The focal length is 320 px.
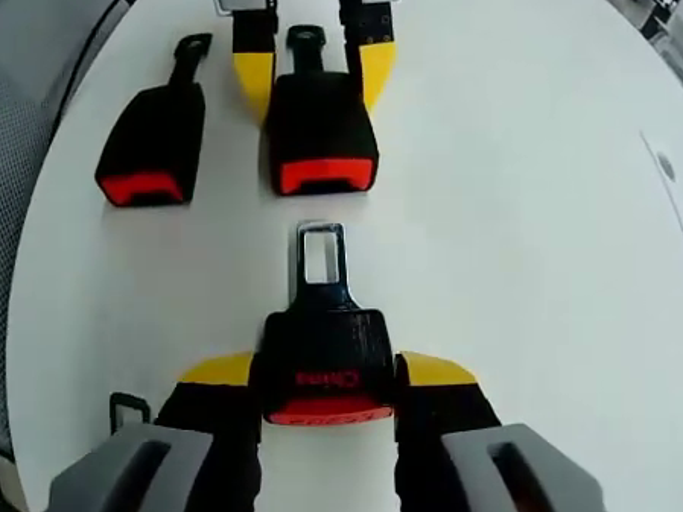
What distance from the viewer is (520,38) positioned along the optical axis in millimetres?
268

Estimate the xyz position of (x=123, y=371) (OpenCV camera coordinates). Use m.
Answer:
(-0.101, 0.058, 0.120)

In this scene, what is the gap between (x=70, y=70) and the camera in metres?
0.181

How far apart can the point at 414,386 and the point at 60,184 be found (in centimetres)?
22.8

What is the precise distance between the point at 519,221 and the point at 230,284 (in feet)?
0.555

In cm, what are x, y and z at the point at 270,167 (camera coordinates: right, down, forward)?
(-3.5, -4.4, 15.3)

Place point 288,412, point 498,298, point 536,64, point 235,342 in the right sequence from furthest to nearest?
point 536,64 > point 498,298 > point 235,342 > point 288,412

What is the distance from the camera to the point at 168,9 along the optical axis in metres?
0.224

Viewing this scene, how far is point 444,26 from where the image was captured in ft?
0.816

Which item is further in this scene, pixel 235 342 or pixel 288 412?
pixel 235 342

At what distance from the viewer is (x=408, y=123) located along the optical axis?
19.4 centimetres

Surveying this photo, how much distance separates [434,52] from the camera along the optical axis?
0.751 ft

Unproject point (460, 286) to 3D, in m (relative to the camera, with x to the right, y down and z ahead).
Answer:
(0.061, 0.016, 0.158)

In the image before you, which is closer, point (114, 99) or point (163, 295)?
point (163, 295)

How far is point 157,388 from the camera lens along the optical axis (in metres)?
0.121

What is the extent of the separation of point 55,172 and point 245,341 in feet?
0.583

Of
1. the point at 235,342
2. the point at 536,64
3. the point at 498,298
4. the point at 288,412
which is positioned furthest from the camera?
the point at 536,64

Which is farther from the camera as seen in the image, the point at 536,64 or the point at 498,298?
the point at 536,64

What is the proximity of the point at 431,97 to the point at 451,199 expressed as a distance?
0.086 m

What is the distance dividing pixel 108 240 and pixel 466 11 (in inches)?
15.88

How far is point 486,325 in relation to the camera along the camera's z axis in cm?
15.2

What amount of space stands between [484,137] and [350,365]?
0.176 metres

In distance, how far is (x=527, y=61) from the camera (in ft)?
0.832
